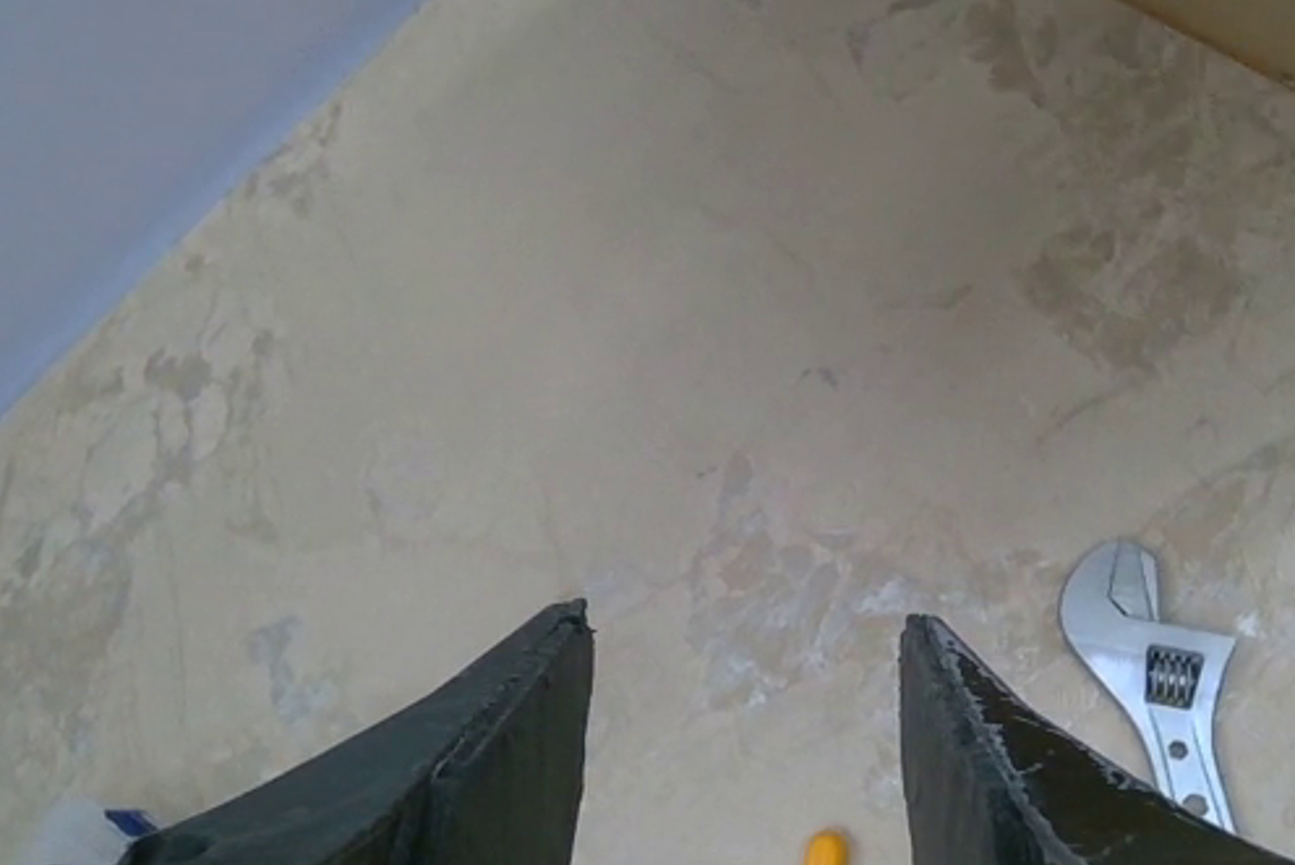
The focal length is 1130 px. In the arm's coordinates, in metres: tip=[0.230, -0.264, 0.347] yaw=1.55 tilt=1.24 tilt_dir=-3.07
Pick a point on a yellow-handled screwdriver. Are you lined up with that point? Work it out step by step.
Yellow-handled screwdriver: pixel (831, 845)
Spot straight below the gripper: (984, 815)
Gap right in the image ≈ -0.059 m
Gap up in the image ≈ -0.011 m
Image right, in the arm's axes = (cos(yaw), sin(yaw)) = (cos(1.55), sin(1.55)) = (0.021, 1.000)
Image up, in the arm's axes = (-sin(yaw), cos(yaw)) = (-1.000, 0.021)
Move = gap right × image right + gap up × image up = -0.059 × (0.021, 1.000) + (-0.011) × (-1.000, 0.021) = (0.010, -0.059) m
Target = tip + move = (0.230, -0.264) + (0.010, -0.059) = (0.240, -0.323) m
Length of the move = √(0.010² + (-0.059)²) = 0.060 m
Lined up (within 0.02 m)? 0.060 ≥ 0.02, so no
